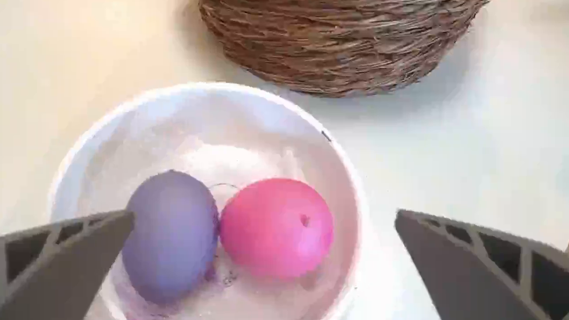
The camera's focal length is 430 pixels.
Teleop here, how wide is the pink egg located at x=274, y=228 so I can set the jaws? Roughly is fine.
Answer:
approximately 2 inches
Say the depth of the pink egg located at x=274, y=228. Roughly is fine.
Answer:
approximately 6 inches
distance from camera to the purple egg located at x=169, y=242? Roughly is fine.
Answer:
approximately 7 inches
